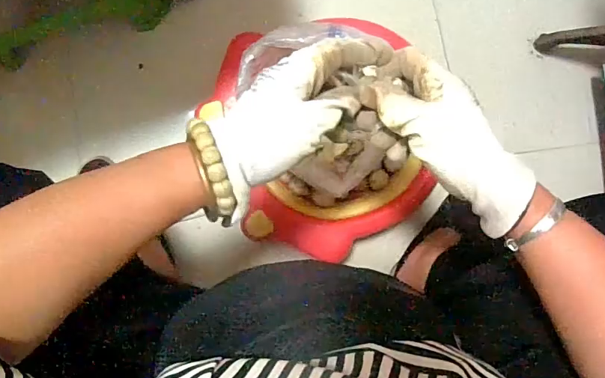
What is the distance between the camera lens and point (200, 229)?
0.69 m

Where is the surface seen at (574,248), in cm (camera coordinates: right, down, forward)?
(19.5, 3.6, 28.8)

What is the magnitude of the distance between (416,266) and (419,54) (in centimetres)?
38.7

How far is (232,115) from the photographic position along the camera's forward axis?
0.30 m

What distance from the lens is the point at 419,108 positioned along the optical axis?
32.4 centimetres

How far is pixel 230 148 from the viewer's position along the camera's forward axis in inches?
11.45

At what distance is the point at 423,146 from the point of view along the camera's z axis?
0.32 metres

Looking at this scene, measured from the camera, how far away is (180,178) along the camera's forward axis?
28.0cm

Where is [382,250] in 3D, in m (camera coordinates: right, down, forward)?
(0.121, 0.092, 0.684)

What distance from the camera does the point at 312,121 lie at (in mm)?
308

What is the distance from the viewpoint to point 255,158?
0.969 feet

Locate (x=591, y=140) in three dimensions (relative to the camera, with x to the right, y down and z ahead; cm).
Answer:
(54.2, -11.6, 75.0)

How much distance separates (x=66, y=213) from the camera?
0.772ft

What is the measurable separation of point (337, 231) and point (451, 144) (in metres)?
0.35

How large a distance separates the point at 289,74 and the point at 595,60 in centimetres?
70.3
